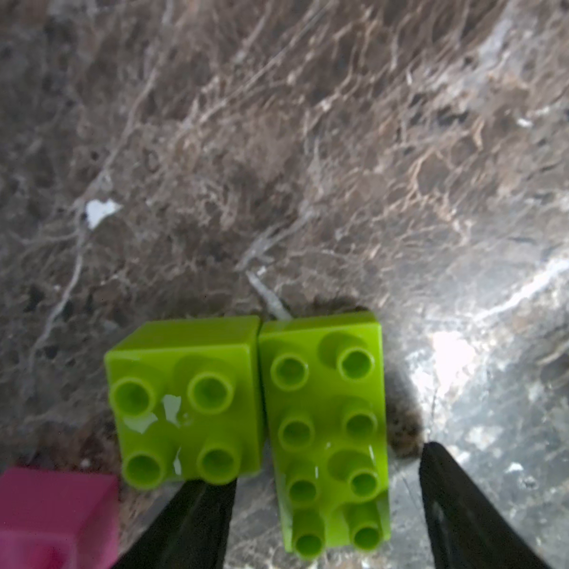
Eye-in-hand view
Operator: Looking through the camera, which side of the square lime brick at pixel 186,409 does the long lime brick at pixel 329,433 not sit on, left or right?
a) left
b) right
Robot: a
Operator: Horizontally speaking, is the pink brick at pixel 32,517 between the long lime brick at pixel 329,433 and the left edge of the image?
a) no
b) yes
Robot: b
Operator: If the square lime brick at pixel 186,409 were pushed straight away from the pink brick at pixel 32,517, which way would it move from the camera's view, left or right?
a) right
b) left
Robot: a
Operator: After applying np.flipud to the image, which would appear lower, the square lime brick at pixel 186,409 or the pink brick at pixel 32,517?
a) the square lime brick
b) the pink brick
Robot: a
